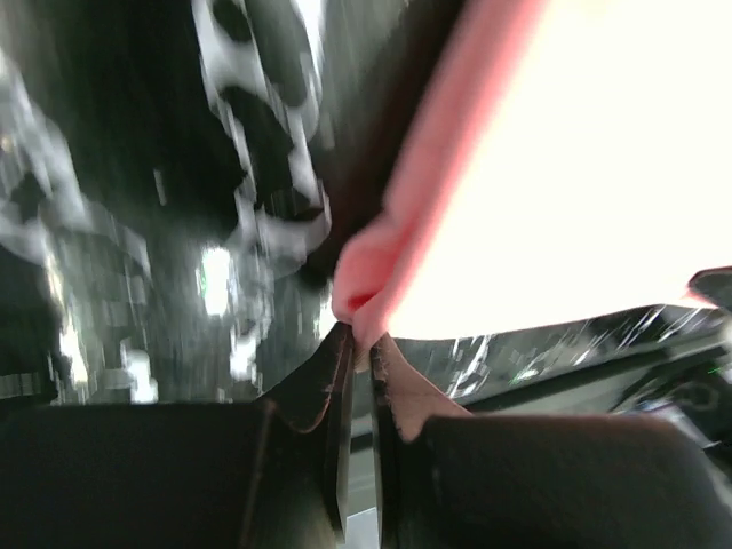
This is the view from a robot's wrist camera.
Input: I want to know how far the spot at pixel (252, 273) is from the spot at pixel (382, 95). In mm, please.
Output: about 61 mm
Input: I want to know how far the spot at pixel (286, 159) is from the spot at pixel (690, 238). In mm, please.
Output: about 200 mm
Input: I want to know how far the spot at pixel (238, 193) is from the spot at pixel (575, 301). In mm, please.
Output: about 162 mm
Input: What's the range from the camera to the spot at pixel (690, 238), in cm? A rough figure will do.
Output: about 21 cm
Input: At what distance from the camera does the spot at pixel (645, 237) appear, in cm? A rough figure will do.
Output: about 19 cm
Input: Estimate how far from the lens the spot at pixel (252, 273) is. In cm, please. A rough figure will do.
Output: about 13 cm
